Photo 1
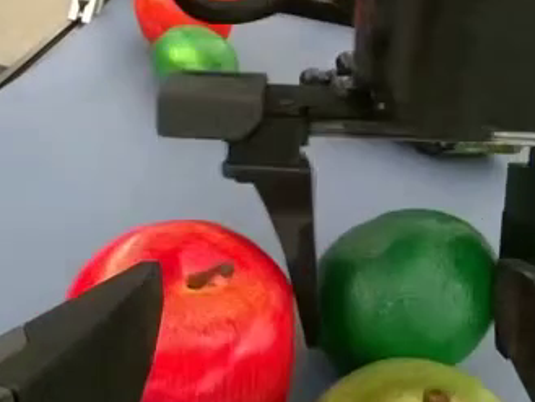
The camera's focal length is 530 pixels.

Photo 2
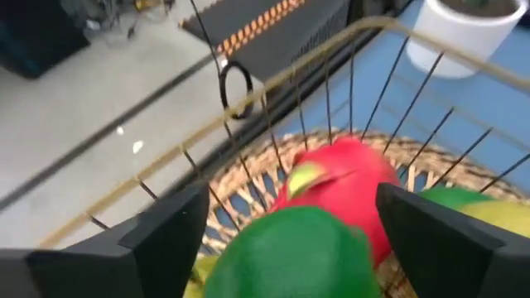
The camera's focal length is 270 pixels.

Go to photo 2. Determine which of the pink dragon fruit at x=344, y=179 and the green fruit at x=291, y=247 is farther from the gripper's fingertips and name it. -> the pink dragon fruit
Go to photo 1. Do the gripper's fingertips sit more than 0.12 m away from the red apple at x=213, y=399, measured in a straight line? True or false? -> false
